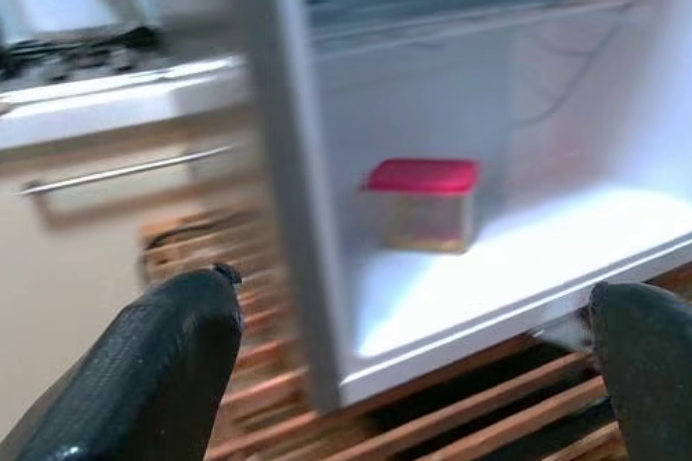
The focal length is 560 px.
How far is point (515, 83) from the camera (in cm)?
60.9
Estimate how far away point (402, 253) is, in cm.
51.0
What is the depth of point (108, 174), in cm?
67.7
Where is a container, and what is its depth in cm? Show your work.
Pixel: (423, 203)
Opposite edges: (362, 206), (473, 206)
Apparent size = 473 − 362 = 111 px
True size ≈ 9.9 cm
Depth = focal length × true size ÷ apparent size = 560 × 9.9 ÷ 111 = 49.9 cm
